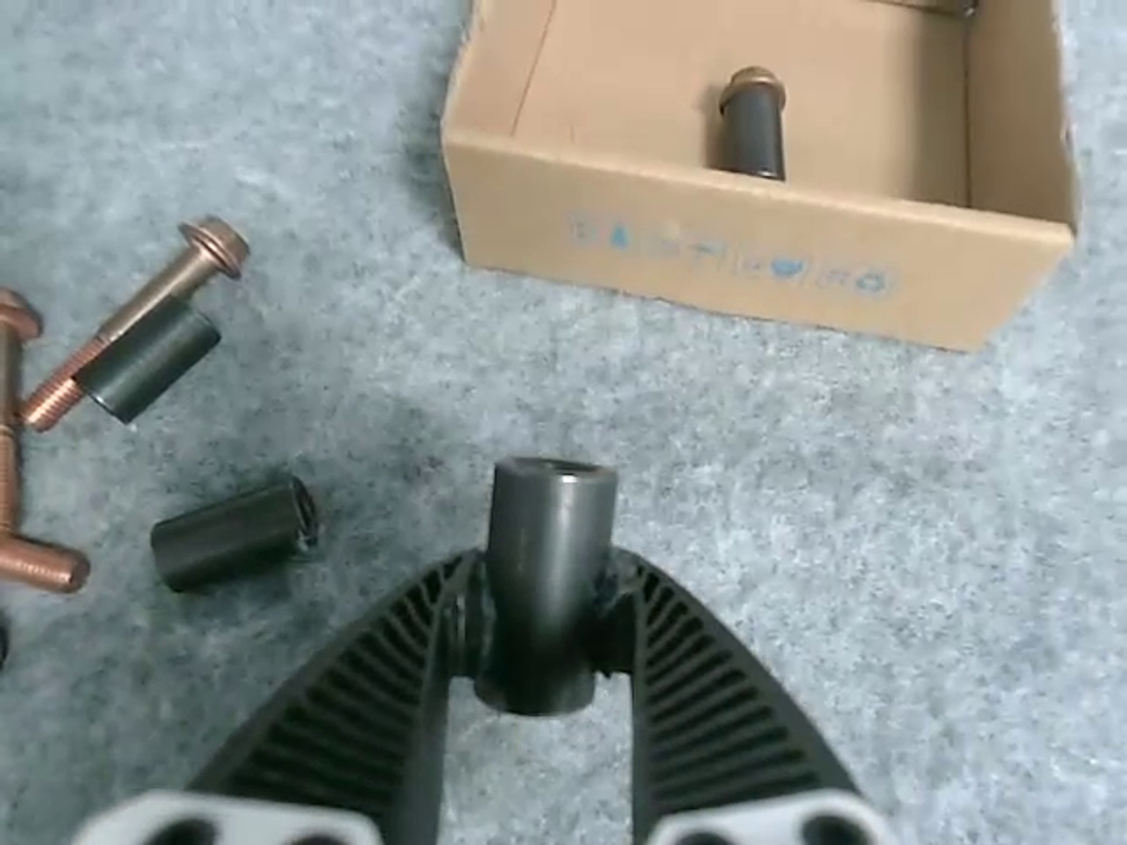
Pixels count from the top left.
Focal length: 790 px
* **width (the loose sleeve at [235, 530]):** 1.8 cm.
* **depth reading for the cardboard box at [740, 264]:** 20.8 cm.
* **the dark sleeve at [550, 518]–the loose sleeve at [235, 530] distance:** 10.3 cm.
